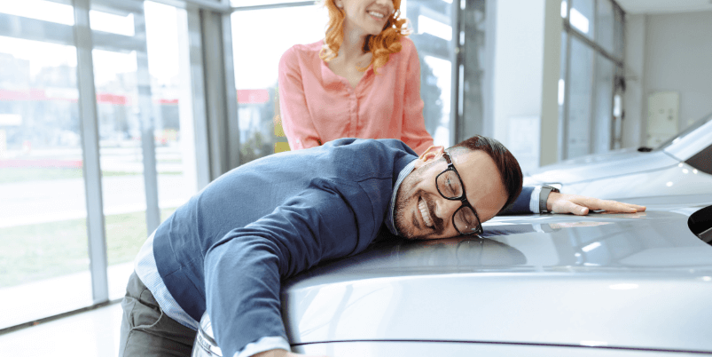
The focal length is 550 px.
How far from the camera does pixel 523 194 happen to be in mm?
1441

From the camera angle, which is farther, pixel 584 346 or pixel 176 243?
pixel 176 243

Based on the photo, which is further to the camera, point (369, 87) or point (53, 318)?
point (53, 318)

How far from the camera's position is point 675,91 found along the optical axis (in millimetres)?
11429

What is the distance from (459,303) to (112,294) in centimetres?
471

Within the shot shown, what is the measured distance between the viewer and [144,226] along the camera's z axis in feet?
17.0

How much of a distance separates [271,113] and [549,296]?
5756 mm

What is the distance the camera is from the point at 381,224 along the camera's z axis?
1.06 metres

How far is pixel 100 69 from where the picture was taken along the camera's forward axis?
14.9 feet

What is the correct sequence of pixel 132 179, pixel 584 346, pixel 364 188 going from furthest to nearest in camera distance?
1. pixel 132 179
2. pixel 364 188
3. pixel 584 346

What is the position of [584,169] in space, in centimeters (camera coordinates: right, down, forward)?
(88, -4, 213)

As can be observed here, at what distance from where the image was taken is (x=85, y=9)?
4356 millimetres

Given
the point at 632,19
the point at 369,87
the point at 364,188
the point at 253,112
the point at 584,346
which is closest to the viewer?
the point at 584,346

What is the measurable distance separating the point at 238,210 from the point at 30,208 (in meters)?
3.97

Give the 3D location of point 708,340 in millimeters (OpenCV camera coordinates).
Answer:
(443, 204, 702)

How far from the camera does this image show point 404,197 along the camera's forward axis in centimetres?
104

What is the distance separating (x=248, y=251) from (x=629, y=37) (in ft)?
40.9

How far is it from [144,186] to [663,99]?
1087cm

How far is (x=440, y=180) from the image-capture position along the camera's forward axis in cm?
101

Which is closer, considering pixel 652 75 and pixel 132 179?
pixel 132 179

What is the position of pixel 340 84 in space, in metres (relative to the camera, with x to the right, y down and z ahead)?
(-0.06, -0.33, 1.96)

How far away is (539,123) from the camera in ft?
15.6

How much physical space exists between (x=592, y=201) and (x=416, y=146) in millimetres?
808
